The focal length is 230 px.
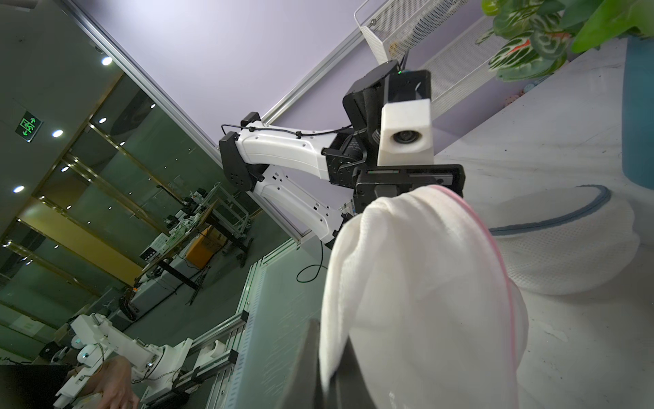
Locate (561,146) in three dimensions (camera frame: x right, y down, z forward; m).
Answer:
(0.486, -0.101, 0.465)

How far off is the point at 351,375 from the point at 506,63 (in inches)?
15.80

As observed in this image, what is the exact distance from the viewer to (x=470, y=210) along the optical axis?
0.111 m

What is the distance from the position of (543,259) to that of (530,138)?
358mm

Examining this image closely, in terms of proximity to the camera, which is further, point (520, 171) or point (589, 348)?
point (520, 171)

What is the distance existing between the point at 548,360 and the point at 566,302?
7.9 cm

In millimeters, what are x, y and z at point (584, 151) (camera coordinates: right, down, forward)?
(490, -84, 428)

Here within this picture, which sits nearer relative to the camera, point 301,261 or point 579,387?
point 579,387

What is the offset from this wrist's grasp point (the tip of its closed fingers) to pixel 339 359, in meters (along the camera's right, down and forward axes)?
(0.004, -0.006, -0.027)

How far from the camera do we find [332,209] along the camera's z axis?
0.507m

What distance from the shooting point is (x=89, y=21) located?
0.570m

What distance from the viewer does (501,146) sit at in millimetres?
569

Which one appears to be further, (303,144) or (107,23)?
(107,23)

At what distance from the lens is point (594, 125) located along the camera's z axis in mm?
448

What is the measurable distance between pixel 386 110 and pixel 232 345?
0.821 m

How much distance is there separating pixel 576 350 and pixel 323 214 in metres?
0.402

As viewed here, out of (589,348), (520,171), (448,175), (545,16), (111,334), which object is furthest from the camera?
(111,334)

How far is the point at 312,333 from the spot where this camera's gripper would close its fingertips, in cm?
1.5

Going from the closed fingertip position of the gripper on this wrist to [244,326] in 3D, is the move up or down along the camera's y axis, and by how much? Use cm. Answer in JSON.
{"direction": "down", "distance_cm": 34.3}

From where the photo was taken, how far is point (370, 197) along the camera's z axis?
233mm

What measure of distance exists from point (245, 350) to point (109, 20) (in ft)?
2.946

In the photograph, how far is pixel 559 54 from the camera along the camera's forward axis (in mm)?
270

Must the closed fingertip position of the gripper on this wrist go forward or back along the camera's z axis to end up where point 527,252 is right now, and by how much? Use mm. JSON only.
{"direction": "forward", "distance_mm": 215}

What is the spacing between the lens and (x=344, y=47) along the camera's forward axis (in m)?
0.604

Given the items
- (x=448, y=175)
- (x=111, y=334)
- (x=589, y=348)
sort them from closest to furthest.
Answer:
(x=448, y=175), (x=589, y=348), (x=111, y=334)

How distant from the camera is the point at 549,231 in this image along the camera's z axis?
0.292 meters

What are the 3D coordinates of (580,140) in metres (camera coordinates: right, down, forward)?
(0.504, -0.108, 0.447)
